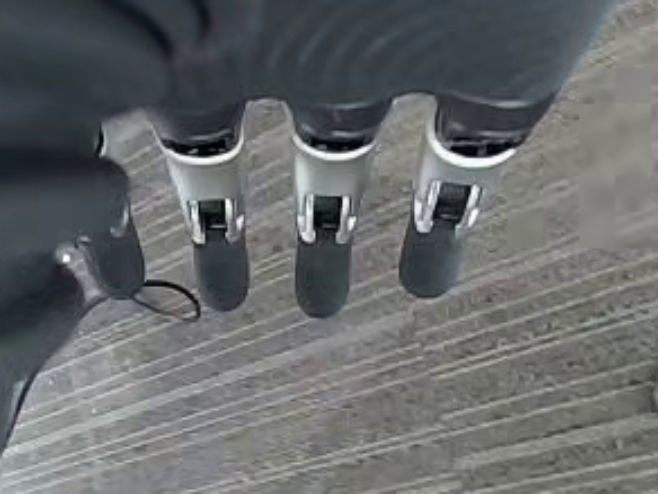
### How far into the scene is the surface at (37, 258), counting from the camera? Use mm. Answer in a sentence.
The surface at (37, 258) is at a depth of 64mm.

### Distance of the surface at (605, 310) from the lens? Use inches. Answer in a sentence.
Looking through the camera, the surface at (605, 310) is about 24.0in away.

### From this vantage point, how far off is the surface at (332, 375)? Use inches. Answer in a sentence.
Along the camera's viewing axis, the surface at (332, 375) is 27.1in out.

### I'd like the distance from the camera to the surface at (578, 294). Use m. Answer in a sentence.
The range from the camera to the surface at (578, 294) is 0.619m.

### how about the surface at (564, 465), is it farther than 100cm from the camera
nope

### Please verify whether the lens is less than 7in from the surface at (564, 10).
yep

